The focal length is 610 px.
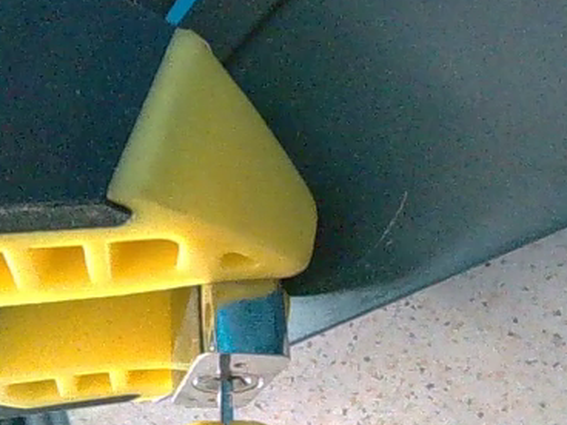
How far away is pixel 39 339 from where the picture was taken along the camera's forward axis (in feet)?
0.37

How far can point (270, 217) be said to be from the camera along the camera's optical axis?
0.09 metres

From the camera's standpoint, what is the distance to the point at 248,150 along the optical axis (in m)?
0.09

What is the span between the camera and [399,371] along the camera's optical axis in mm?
274

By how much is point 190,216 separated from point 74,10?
0.04 m

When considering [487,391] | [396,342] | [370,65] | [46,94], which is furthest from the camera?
[396,342]

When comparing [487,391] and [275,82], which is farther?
[487,391]

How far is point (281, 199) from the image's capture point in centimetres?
9.6

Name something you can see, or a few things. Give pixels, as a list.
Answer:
- key [227,421]

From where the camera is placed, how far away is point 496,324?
254 millimetres

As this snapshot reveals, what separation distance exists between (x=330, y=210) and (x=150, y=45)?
0.05 meters

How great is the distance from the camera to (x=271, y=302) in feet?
0.32

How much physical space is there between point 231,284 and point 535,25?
5.7 centimetres

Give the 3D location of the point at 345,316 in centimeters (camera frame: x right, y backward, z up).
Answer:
(1.2, -12.1, -2.1)

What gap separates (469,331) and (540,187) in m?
0.18

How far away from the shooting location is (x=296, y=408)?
11.86 inches

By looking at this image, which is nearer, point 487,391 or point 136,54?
point 136,54

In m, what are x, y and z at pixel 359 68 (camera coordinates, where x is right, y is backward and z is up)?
(0.012, -0.103, 0.024)
